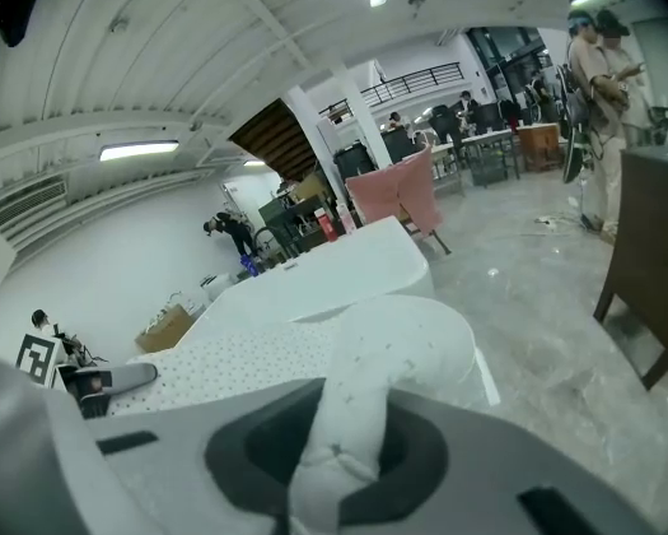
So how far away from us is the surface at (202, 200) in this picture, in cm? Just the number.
344.1
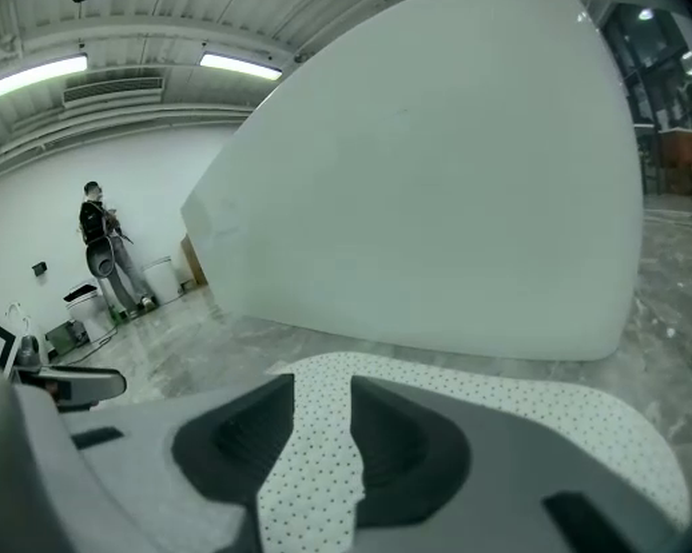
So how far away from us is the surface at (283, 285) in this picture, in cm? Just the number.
51.7
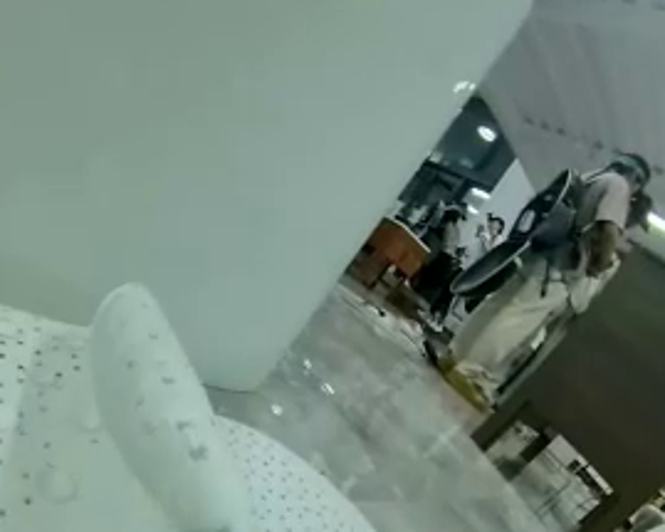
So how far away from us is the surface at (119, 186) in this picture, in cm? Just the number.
25.0
